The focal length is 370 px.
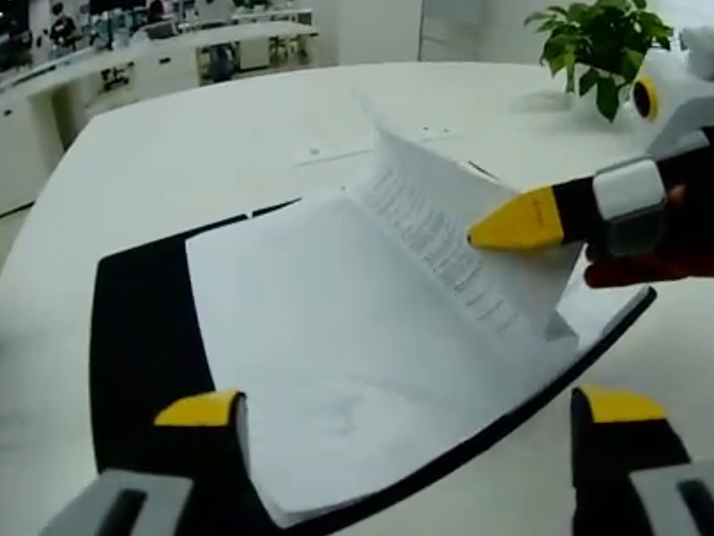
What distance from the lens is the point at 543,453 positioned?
19.4 centimetres

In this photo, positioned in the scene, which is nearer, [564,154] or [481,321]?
[481,321]

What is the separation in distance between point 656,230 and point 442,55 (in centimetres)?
367.1

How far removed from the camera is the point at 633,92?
0.159 metres

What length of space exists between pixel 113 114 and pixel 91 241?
2.027ft

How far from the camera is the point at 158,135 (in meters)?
0.611

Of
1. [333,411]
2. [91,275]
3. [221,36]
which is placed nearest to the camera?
[333,411]

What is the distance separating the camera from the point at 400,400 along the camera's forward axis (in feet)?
0.747

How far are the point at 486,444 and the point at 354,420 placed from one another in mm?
84

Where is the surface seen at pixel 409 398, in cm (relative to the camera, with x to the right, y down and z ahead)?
(3.1, 8.5, 22.9)

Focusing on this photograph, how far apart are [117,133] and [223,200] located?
0.466 m

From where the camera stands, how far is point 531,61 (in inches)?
90.14

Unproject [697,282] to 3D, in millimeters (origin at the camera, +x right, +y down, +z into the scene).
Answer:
(377, 30, 289)

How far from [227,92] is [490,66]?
901mm

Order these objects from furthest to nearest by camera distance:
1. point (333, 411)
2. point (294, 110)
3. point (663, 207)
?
point (294, 110)
point (333, 411)
point (663, 207)

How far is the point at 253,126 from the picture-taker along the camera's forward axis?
610 millimetres

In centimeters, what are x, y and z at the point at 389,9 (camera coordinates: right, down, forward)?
(19.6, -200.3, 240.0)

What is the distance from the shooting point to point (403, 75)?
3.002ft

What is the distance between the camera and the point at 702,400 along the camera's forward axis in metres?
0.189

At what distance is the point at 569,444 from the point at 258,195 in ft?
1.315

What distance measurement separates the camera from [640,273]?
0.515ft

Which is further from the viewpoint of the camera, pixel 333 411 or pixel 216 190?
pixel 216 190

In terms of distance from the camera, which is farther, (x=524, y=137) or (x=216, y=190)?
(x=524, y=137)
